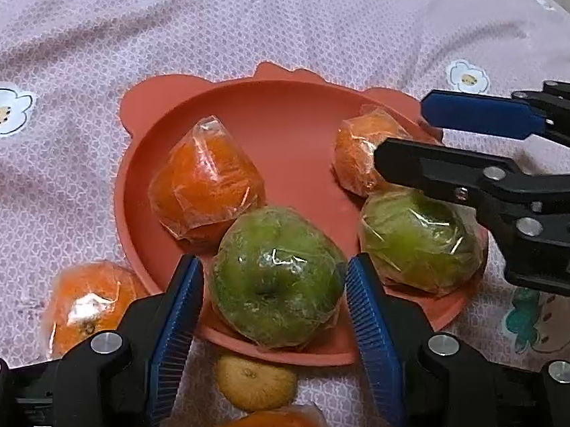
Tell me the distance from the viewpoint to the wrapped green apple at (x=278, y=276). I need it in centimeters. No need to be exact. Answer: 12 cm
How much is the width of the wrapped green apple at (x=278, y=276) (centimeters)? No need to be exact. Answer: 4 cm
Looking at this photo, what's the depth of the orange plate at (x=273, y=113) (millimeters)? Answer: 193 mm
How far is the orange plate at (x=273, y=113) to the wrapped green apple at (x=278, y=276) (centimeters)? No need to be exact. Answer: 10 cm
